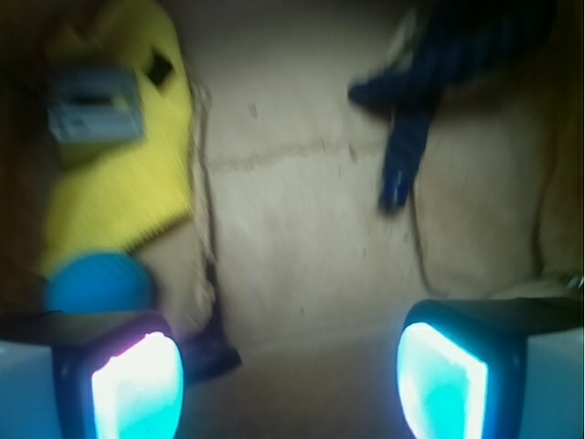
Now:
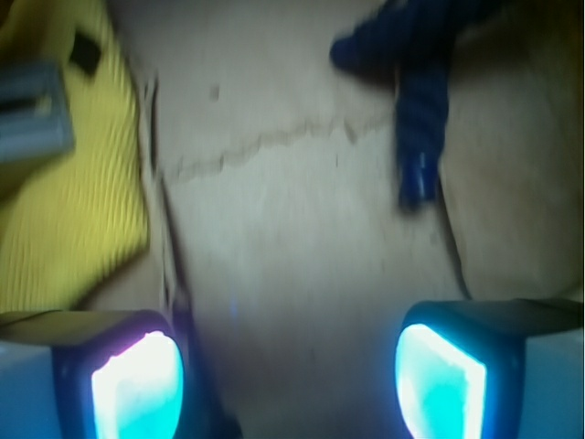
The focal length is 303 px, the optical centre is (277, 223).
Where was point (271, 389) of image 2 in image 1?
[270, 334]
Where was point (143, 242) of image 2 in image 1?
[188, 212]
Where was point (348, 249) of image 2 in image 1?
[339, 237]
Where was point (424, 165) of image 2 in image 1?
[400, 181]
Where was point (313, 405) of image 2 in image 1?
[300, 350]
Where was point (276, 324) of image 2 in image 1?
[279, 286]
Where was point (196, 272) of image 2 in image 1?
[223, 240]
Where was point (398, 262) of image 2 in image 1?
[376, 252]
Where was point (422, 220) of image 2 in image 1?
[399, 223]
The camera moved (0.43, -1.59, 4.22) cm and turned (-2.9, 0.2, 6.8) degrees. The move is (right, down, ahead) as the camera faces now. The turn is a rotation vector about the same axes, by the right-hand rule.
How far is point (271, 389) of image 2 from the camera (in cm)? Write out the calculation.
Match in image 1: (270, 334)
Lens distortion: small
Corrected for the turn = (270, 334) rotated by (2.9, -0.2, -6.8) degrees = (281, 317)
Parallax in y = 317 - 389 = -72 px
Pixels from centre = 317 - 223 = 94 px
Depth = (focal length * move down - pixels from centre * move ahead) / parallax = (303 * (-1.59) - 94 * 4.22) / (-72) = (-481.77 - 396.68) / (-72) = -878.45 / (-72) = 12.2 cm
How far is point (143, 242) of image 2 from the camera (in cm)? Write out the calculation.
Match in image 1: (188, 212)
Lens distortion: small
Corrected for the turn = (188, 212) rotated by (2.9, -0.2, -6.8) degrees = (185, 207)
Parallax in x = 185 - 143 = 42 px
Pixels from centre = 185 - 277 = -92 px
Depth = (focal length * move right - pixels from centre * move ahead) / parallax = (303 * 0.43 - (-92) * 4.22) / 42 = (130.29 - (-388.24)) / 42 = 518.53 / 42 = 12.3 cm
